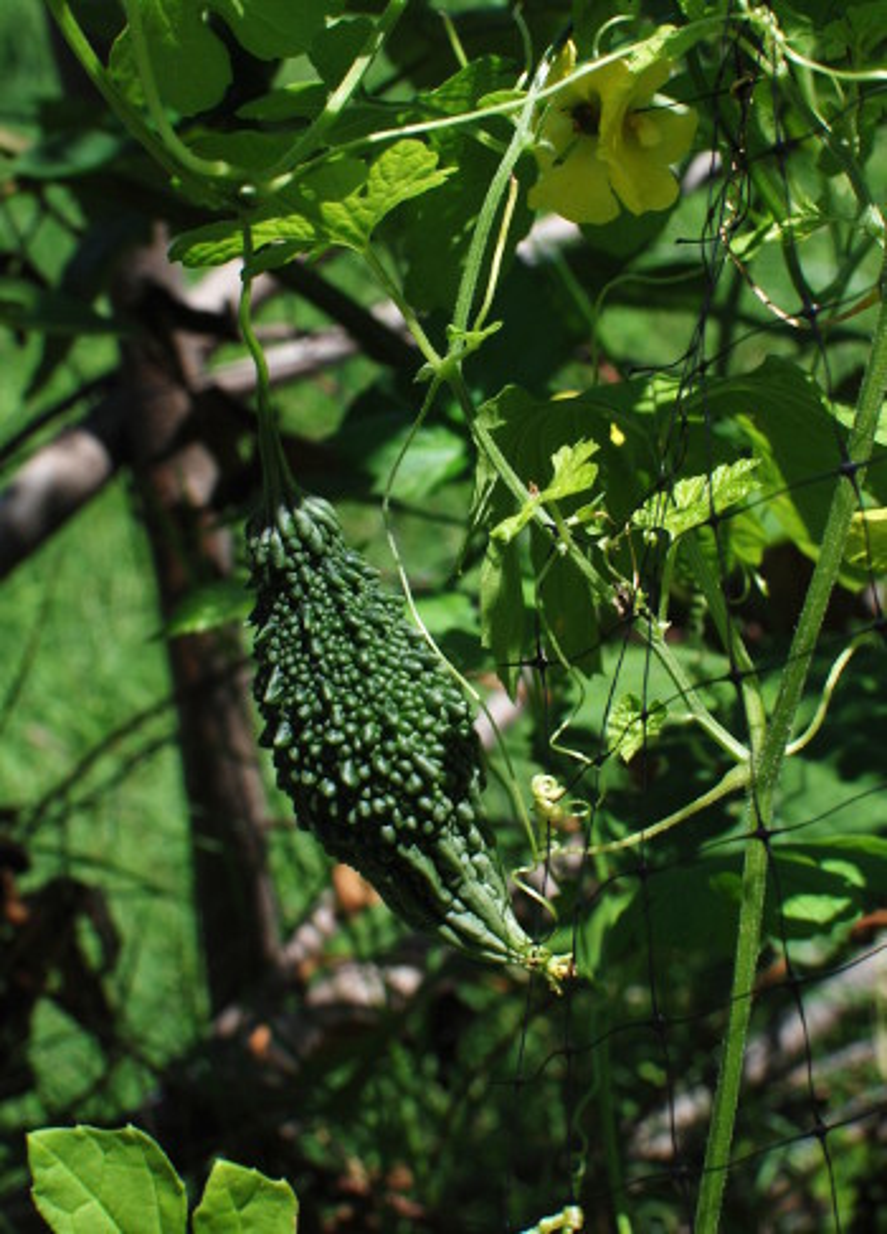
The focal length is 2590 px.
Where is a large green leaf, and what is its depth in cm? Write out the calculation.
Location: (320, 209)
Edge pixels: (173, 259), (437, 160)
Size in pixels = √((437 - 173)² + (259 - 160)²) = 282 px
Real size ≈ 6.0 cm
Distance from the camera = focal length · real size / size in pixels = 2590 · 6.0 / 282 = 55.1 cm
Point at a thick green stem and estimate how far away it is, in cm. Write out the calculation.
Location: (264, 409)
Edge pixels: (244, 221), (272, 515)
Size in pixels = √((272 - 244)² + (515 - 221)²) = 295 px
Real size ≈ 6.3 cm
Distance from the camera = focal length · real size / size in pixels = 2590 · 6.3 / 295 = 55.3 cm
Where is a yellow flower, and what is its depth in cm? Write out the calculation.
Location: (609, 143)
Edge pixels: (566, 216), (660, 59)
Size in pixels = √((660 - 566)² + (216 - 59)²) = 183 px
Real size ≈ 4.0 cm
Distance from the camera = focal length · real size / size in pixels = 2590 · 4.0 / 183 = 56.6 cm
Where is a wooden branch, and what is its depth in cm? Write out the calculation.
Location: (198, 655)
Edge pixels: (145, 252), (244, 989)
Size in pixels = √((244 - 145)² + (989 - 252)²) = 744 px
Real size ≈ 30.0 cm
Distance from the camera = focal length · real size / size in pixels = 2590 · 30.0 / 744 = 104.4 cm
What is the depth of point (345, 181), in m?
0.546
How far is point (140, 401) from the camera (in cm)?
100.9
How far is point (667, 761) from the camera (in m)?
0.754
